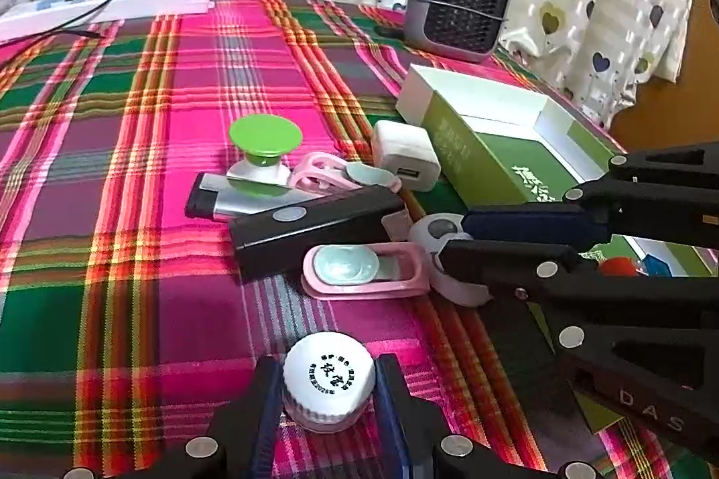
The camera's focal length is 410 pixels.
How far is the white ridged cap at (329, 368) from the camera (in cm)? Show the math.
Real size ≈ 3.0 cm
Endpoints: (329, 331), (329, 432)
Size in pixels = 432 - 331 = 101 px
Distance = focal length · real size / size in pixels = 410 · 3.0 / 101 = 12.2 cm
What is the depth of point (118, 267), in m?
0.150
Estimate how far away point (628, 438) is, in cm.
13.5
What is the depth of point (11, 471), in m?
0.089
